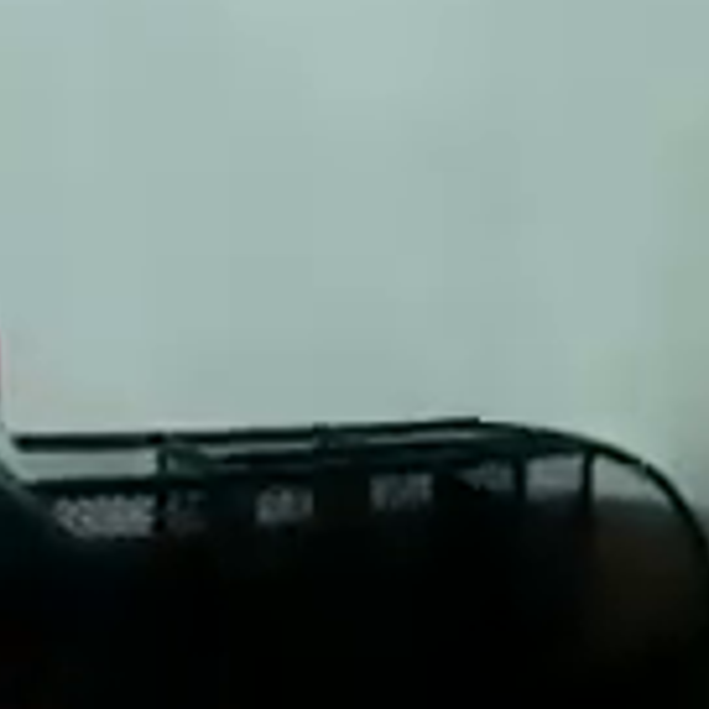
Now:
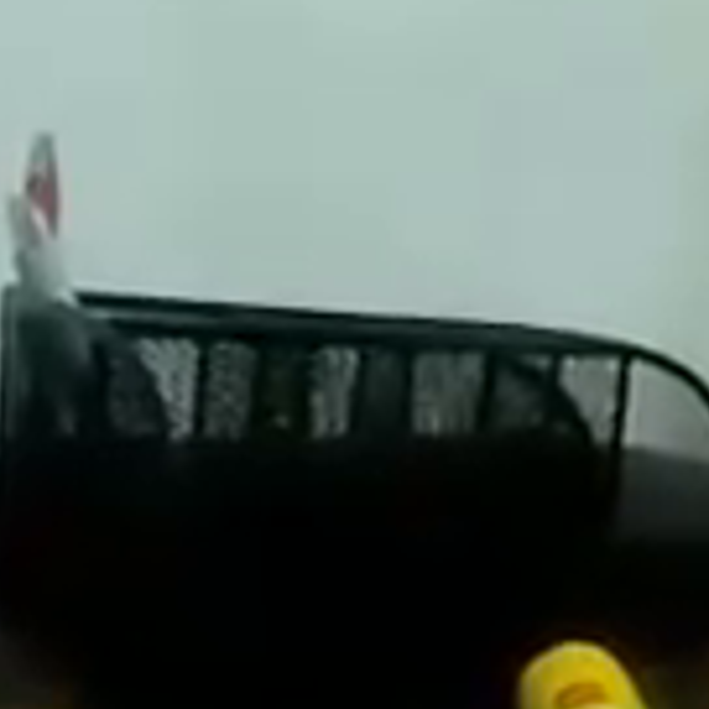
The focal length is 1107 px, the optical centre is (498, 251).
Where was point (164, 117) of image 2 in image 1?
[126, 211]
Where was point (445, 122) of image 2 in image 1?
[415, 189]
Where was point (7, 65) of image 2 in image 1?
out of view
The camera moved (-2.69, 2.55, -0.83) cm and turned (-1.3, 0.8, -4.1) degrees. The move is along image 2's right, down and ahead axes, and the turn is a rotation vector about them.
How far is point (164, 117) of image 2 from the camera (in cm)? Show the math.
In image 1: (126, 211)
Lens distortion: too large to triangulate
Depth ≈ 63.1 cm
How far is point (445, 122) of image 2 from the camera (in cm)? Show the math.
In image 1: (415, 189)
Lens distortion: small
Corrected for the turn = (415, 189) rotated by (1.3, -0.8, 4.1) degrees = (405, 157)
Shift in x = 405 - 445 = -40 px
Pixels from centre = 405 - 498 = -93 px
Depth = (focal length · move right - pixels from centre · move ahead) / shift = (1107 · (-2.69) - (-93) · (-0.83)) / (-40) = (-2977.83 - 77.19) / (-40) = -3055.02 / (-40) = 76.4 cm
